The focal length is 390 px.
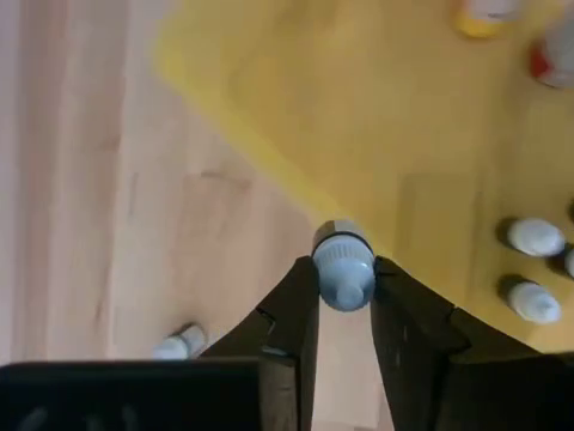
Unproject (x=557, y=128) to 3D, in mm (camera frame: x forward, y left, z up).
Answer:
(204, -151, 48)

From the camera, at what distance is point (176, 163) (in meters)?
0.248

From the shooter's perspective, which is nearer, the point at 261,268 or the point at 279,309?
the point at 279,309

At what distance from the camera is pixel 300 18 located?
23.0cm

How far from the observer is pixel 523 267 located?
0.210m

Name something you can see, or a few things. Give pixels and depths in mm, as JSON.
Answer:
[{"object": "small white-capped bottle", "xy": [343, 269], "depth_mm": 97}]

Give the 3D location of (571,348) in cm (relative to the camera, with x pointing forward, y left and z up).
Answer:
(20.6, -16.0, -7.5)

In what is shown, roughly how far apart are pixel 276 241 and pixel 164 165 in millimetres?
86

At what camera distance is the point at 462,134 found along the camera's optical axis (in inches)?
8.44

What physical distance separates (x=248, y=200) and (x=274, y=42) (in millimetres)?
96

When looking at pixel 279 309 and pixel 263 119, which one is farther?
pixel 263 119

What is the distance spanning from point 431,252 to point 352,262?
5.47 inches

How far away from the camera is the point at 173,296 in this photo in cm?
25.1

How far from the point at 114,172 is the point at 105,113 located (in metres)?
0.039

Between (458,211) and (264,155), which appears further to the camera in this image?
(264,155)

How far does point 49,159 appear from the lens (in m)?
0.265

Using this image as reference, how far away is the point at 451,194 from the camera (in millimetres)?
216

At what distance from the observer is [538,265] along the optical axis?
208 millimetres
